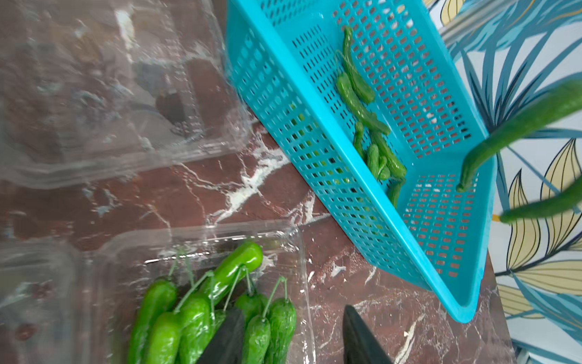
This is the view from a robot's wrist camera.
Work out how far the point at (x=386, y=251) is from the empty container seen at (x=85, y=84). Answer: It comes to 292 mm.
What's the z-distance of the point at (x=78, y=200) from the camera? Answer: The camera is 161 mm from the point at (x=78, y=200).
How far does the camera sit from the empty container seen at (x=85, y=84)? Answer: Looks like 175 mm.
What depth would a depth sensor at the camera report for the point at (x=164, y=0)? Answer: About 221 mm.
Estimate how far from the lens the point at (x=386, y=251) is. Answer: Around 237 mm.
